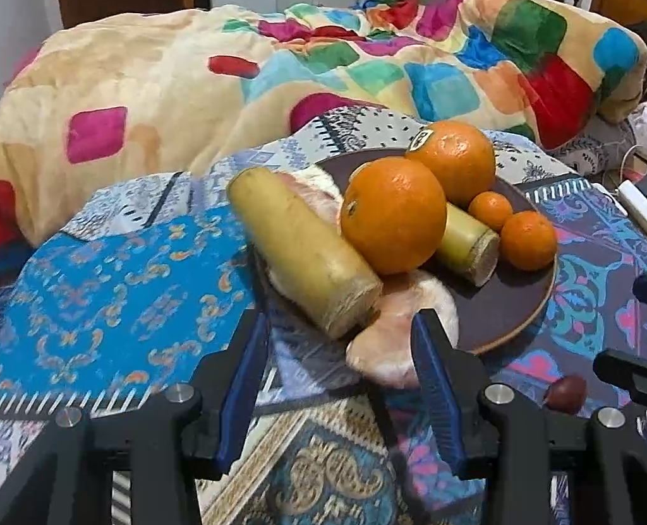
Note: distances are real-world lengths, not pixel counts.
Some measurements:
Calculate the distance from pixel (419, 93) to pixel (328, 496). About 20.7 in.
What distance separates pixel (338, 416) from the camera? About 7.1 in.
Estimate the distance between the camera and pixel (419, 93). About 20.4 in.
